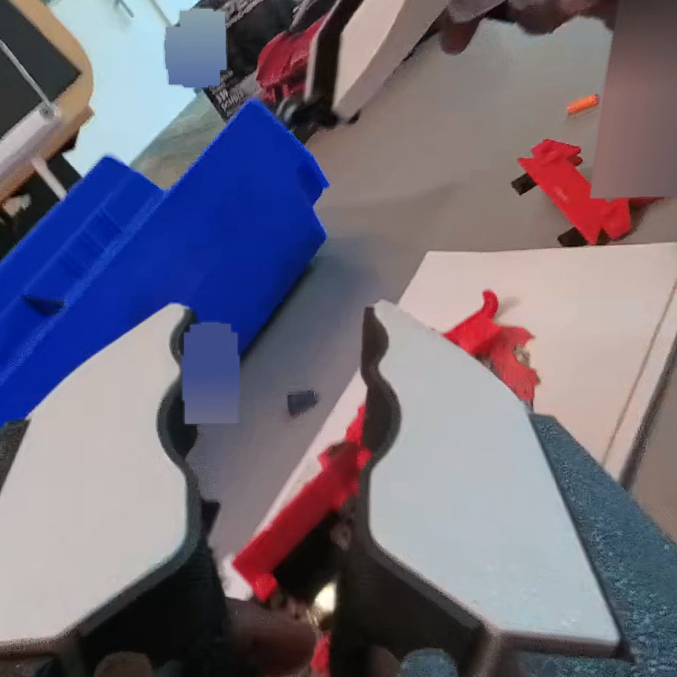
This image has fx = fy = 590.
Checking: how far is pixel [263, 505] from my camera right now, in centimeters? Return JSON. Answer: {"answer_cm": 26.1}
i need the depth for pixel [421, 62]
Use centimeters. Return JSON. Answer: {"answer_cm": 53.7}
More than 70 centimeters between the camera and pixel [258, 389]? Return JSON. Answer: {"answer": false}
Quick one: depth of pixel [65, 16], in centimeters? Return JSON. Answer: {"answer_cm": 420.3}
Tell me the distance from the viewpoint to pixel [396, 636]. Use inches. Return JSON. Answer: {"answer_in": 2.9}
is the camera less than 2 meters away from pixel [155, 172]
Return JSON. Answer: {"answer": false}
